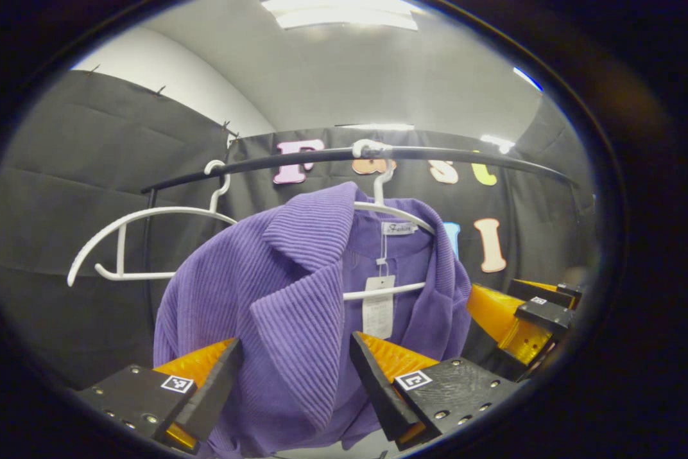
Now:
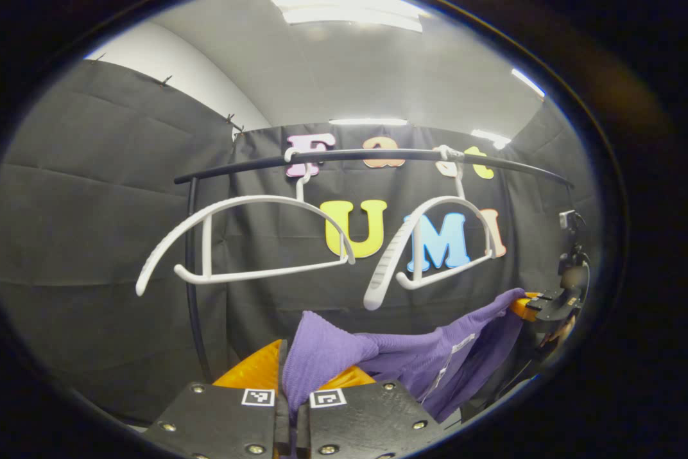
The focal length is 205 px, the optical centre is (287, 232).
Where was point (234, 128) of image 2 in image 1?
[230, 135]
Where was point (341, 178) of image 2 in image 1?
[327, 185]
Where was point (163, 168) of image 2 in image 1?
[155, 175]
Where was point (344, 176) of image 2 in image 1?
[331, 184]
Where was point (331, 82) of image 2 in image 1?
[333, 87]
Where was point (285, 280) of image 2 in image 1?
hidden
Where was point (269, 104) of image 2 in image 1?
[273, 110]
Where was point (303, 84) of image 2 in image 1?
[306, 89]
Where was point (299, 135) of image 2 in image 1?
[289, 141]
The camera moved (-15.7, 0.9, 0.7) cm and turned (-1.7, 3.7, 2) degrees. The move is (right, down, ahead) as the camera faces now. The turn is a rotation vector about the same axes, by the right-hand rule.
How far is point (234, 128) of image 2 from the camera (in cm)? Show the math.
Same point in image 1: (230, 135)
Lens distortion: too large to triangulate
Estimated depth ≈ 130.6 cm
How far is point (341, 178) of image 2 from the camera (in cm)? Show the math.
Same point in image 1: (327, 185)
Lens distortion: too large to triangulate
Estimated depth ≈ 100.9 cm
